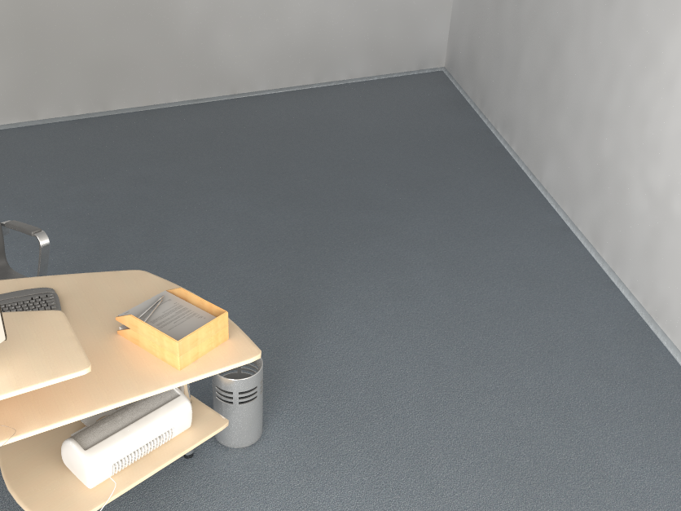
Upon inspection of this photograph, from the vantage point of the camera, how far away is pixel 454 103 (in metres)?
7.28

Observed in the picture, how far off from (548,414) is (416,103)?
4503 millimetres

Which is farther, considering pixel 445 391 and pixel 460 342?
pixel 460 342

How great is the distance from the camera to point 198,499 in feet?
9.16

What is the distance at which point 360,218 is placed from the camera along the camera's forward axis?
4956mm

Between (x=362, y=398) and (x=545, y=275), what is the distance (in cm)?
166

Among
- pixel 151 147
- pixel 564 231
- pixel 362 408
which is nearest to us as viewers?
pixel 362 408

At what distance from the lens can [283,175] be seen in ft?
18.0

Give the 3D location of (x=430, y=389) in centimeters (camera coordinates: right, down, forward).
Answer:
(43, 64, 344)

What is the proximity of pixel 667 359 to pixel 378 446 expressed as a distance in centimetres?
169

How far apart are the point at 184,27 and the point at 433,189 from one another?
2819 mm

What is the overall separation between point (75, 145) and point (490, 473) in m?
4.30

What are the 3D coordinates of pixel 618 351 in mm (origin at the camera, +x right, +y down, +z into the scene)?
(1453, 502, 3794)

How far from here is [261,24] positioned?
6.87 meters

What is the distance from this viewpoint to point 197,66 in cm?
671

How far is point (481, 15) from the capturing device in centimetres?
703

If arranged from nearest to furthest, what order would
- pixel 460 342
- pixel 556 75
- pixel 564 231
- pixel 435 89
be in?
pixel 460 342 → pixel 564 231 → pixel 556 75 → pixel 435 89

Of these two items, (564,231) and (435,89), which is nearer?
(564,231)

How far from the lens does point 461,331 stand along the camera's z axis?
12.7 ft

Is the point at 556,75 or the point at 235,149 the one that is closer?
the point at 556,75

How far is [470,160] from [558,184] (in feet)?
3.04

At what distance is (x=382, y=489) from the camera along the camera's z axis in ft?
9.49

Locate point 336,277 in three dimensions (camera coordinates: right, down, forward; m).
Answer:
(-0.03, 0.13, 4.27)
